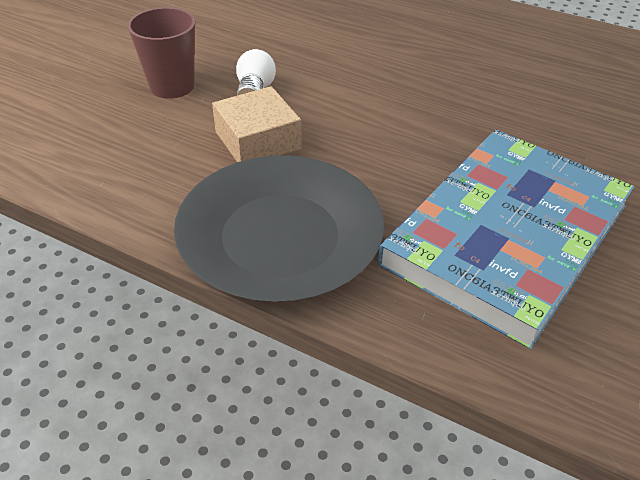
**How far does the point at <219, 279> lie from the point of view of this shot?**
52.1 cm

**Please compute the straight-line distance between the book seen at <507, 234> and the cup seen at <168, 53>.**
38.5 cm

**Tell me the distance between the point at <240, 295> and the bulb seen at <254, 71>.**
29.5 cm

**Between the book seen at <507, 234> and the bulb seen at <254, 71>, which is further from where the shot was taken?**
the bulb

**Please compute the straight-line distance between the point at <205, 223> and the box seen at <257, 125>.**
11.8 cm

